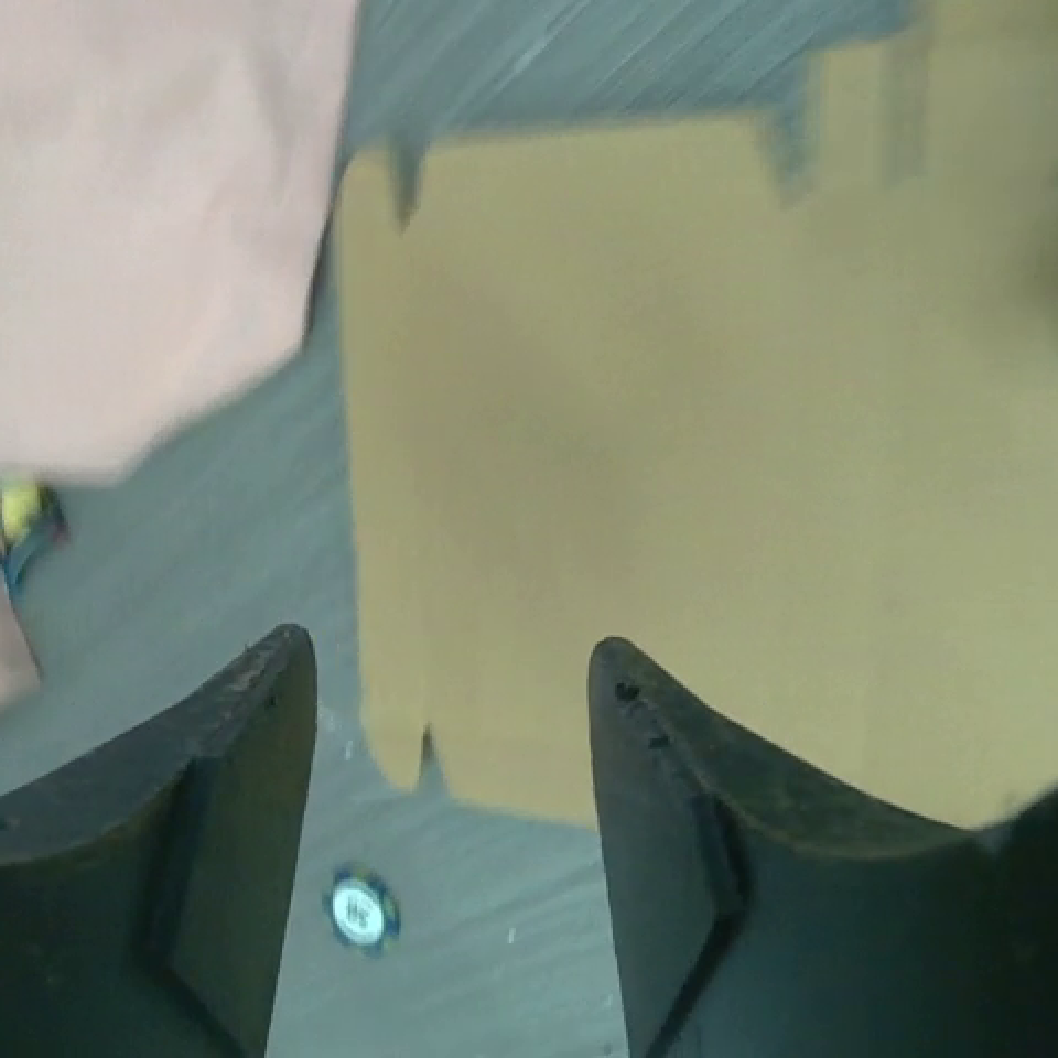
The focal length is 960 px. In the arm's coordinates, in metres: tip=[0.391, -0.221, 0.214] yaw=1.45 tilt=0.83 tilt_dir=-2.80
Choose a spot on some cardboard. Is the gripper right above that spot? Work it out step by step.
Cardboard: pixel (752, 441)
Spot straight below the gripper: (703, 509)
Offset right in the image ≈ 0.015 m
Offset up in the image ≈ 0.023 m
Image right, in the arm's axes = (cos(yaw), sin(yaw)) = (cos(1.45), sin(1.45)) = (0.121, 0.993)
Image up, in the arm's axes = (-sin(yaw), cos(yaw)) = (-0.993, 0.121)
Move = offset right × image right + offset up × image up = 0.015 × (0.121, 0.993) + 0.023 × (-0.993, 0.121) = (-0.021, 0.018) m
New position = tip + move = (0.391, -0.221) + (-0.021, 0.018) = (0.370, -0.203) m
Length of the move = √((-0.021)² + 0.018²) = 0.028 m
Lined up (within 0.02 m)? 0.028 ≥ 0.02, so no
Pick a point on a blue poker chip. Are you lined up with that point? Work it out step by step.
Blue poker chip: pixel (362, 904)
Spot straight below the gripper: (703, 509)
Offset right in the image ≈ -0.145 m
Offset up in the image ≈ -0.187 m
Image right, in the arm's axes = (cos(yaw), sin(yaw)) = (cos(1.45), sin(1.45)) = (0.121, 0.993)
Image up, in the arm's axes = (-sin(yaw), cos(yaw)) = (-0.993, 0.121)
Move = offset right × image right + offset up × image up = -0.145 × (0.121, 0.993) + (-0.187) × (-0.993, 0.121) = (0.168, -0.167) m
New position = tip + move = (0.391, -0.221) + (0.168, -0.167) = (0.559, -0.388) m
Length of the move = √(0.168² + (-0.167)²) = 0.237 m
Lined up (within 0.02 m)? 0.237 ≥ 0.02, so no
